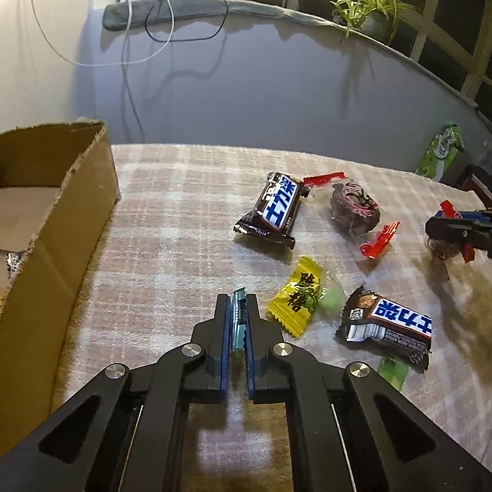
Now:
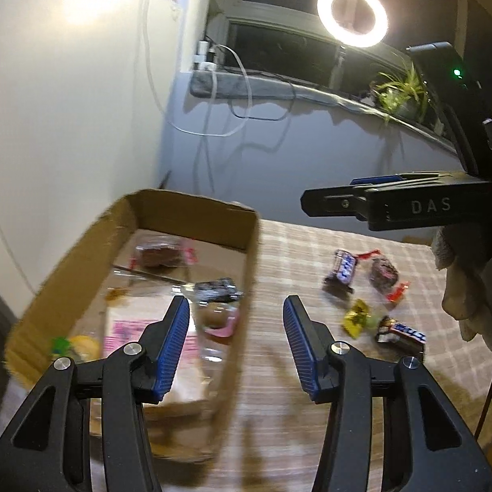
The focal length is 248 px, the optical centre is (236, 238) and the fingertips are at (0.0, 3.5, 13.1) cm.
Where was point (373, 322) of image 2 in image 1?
[335, 302]
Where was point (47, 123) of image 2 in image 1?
out of view
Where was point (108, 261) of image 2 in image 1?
out of view
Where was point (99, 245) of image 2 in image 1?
out of view
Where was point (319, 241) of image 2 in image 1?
[242, 164]
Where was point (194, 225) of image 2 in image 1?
[46, 166]
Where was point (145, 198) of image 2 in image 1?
out of view
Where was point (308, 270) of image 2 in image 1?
[214, 210]
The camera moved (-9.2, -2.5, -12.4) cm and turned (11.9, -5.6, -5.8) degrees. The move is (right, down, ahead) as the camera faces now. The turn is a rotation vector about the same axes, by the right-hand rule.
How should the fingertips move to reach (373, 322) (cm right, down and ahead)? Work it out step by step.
Match in image 1: (335, 302)
Lens distortion: too large to triangulate
Estimated depth ≈ 24.6 cm
Right of the camera ≈ 16.0 cm
Down from the camera ≈ 9.9 cm
From the fingertips = (right, down, depth) - fingertips = (16.0, 9.9, 24.6) - (0.0, 3.5, 13.1) = (16.0, 6.4, 11.5) cm
If I closed now, would that point be between the fingertips? no
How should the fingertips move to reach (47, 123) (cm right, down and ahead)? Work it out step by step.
Match in image 1: out of view, so can't triangulate
Estimated depth ≈ 18.5 cm
Right of the camera ≈ -20.2 cm
Down from the camera ≈ -12.2 cm
From the fingertips = (right, down, depth) - fingertips = (-20.2, -12.2, 18.5) - (0.0, 3.5, 13.1) = (-20.2, -15.7, 5.4) cm
If I closed now, would that point be between the fingertips? no
